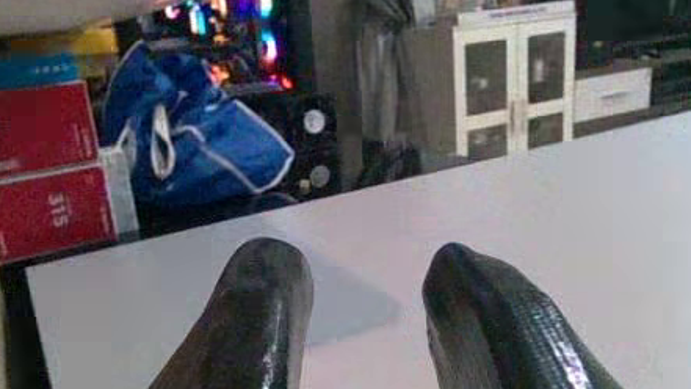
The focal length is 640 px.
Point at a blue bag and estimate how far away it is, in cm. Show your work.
Location: (206, 146)
Endpoints: (112, 77), (238, 195)
Span in pixels = sqrt((238 - 112)^2 + (195 - 77)^2) = 173 px
True span ≈ 24.2 cm
Distance = focal length * true span / span in pixels = 640 * 24.2 / 173 = 89.5 cm
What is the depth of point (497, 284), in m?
0.078
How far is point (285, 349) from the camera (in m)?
0.071
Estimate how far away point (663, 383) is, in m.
0.384
